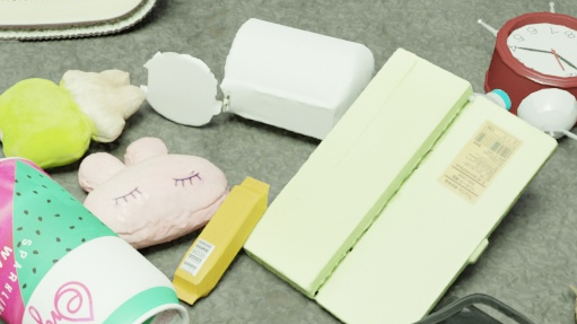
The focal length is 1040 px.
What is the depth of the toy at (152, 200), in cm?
73.7
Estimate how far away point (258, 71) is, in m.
0.75
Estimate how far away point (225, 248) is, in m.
0.70
